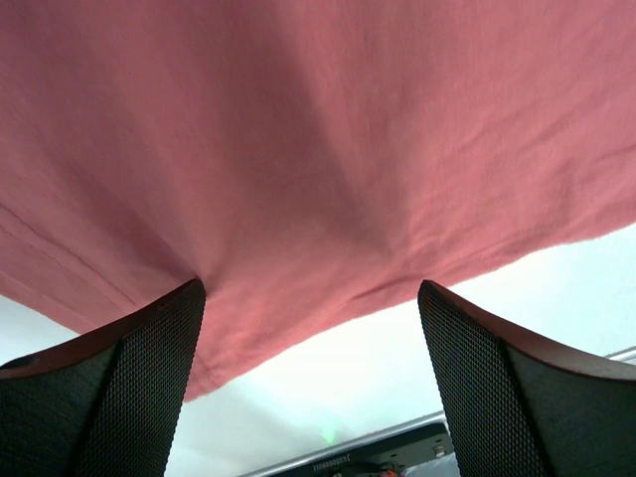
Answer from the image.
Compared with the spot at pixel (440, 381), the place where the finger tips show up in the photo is higher.
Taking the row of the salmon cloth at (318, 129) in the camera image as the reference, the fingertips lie below it.
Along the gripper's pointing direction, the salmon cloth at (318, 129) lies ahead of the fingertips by 1.7 cm.
